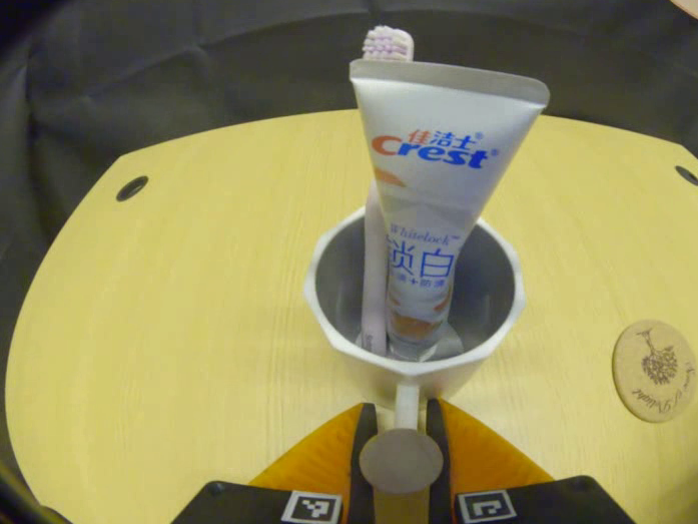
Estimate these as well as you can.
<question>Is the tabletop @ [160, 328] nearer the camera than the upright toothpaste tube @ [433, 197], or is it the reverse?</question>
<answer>the upright toothpaste tube</answer>
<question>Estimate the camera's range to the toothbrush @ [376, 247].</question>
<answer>4.7 in</answer>
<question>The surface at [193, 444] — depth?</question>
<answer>6.3 in</answer>
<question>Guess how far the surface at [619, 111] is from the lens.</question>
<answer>15.0 in</answer>
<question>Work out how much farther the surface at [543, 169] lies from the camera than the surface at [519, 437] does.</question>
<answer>7.2 in</answer>
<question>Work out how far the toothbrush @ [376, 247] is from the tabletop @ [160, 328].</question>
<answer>8.3 in</answer>
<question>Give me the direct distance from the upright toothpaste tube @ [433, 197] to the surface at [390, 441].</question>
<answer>3.5 in</answer>
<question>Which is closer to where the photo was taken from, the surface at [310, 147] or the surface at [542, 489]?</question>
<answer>the surface at [542, 489]</answer>
